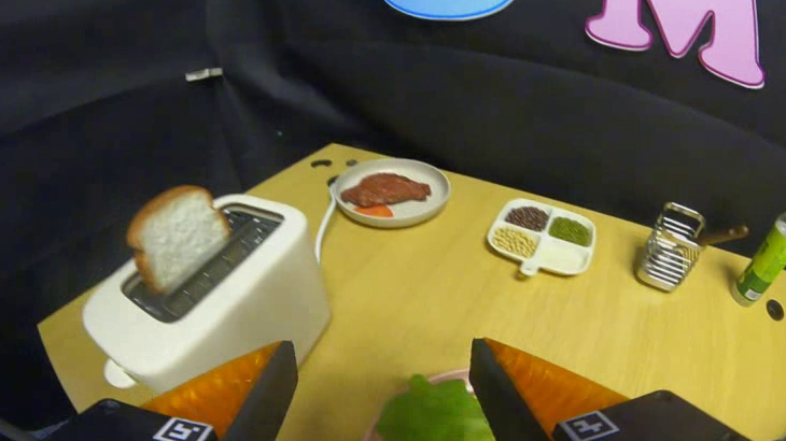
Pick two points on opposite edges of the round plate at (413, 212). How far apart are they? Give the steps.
Real span ~ 21.3 cm
Edges: (331, 193), (449, 193)
Apparent span = 449 - 331 = 118 px
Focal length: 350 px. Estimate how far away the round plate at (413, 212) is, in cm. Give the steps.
Distance from the camera = focal length * real span / apparent span = 350 * 21.3 / 118 = 63.2 cm
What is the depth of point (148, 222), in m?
0.220
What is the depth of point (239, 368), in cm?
11.3
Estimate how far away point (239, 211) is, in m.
0.321
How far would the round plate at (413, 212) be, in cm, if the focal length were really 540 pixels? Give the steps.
Distance from the camera = focal length * real span / apparent span = 540 * 21.3 / 118 = 97.5 cm
